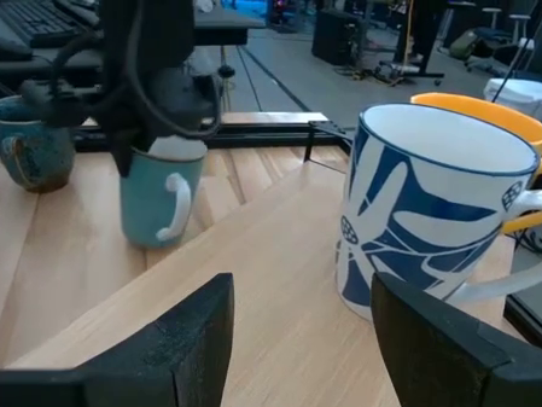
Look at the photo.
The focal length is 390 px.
Would you say the orange mug at <485, 110> is less than 500 millimeters from the gripper's fingertips? True or false? -> true
In the left-right direction, how far is the green mug at <158, 186> from the fingers, in millimeters? Roughly is fine. -> left: 127 millimeters
What's the approach-axis offset to the green mug at <158, 186> from the fingertips, in millimeters? Roughly is fine. -> 297 millimeters
